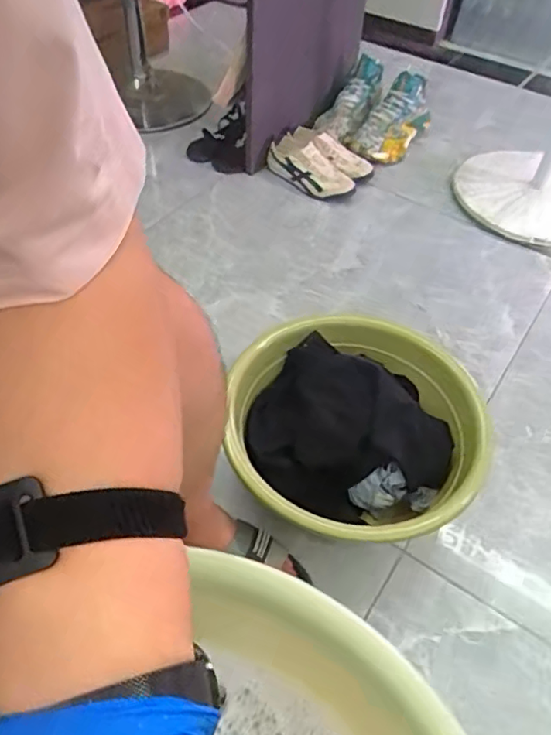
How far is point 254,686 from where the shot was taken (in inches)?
15.69

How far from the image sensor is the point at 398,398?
0.834 meters

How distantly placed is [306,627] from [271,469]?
1.489 ft

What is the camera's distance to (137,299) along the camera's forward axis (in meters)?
0.289

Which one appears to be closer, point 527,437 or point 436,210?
point 527,437

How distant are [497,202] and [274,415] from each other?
2.765ft

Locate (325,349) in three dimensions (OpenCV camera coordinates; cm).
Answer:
(8.0, -2.9, 91.1)

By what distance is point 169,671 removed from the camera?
21.7cm

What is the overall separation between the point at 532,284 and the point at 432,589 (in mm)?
721

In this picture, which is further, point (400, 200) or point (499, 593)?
point (400, 200)

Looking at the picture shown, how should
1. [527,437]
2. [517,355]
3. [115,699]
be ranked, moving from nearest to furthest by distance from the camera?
[115,699], [527,437], [517,355]

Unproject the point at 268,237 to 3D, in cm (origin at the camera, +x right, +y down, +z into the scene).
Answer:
(-1.6, -28.8, 125.7)

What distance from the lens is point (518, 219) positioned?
53.18 inches

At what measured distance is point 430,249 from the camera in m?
1.266

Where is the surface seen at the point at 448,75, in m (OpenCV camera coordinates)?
(0.492, -0.831, 1.622)

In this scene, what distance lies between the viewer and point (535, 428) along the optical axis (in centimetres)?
96.7

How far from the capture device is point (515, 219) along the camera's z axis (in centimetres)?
134.0

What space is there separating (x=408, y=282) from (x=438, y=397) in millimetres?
338

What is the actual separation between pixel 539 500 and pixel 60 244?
0.865 m

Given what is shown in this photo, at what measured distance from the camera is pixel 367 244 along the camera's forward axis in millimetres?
1208

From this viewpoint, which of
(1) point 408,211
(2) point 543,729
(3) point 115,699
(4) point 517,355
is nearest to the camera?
(3) point 115,699

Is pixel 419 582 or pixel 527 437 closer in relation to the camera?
pixel 419 582

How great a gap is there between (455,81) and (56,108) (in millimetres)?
1631
